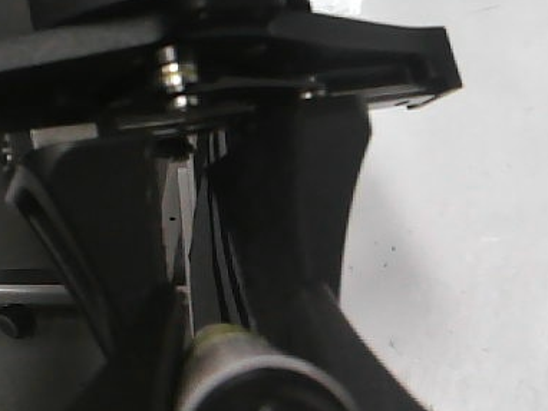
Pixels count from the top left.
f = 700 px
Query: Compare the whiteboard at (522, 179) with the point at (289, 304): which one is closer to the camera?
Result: It looks like the point at (289, 304) is nearer.
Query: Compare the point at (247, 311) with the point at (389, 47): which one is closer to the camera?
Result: It looks like the point at (247, 311) is nearer.
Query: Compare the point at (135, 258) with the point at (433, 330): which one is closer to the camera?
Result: It looks like the point at (135, 258) is nearer.
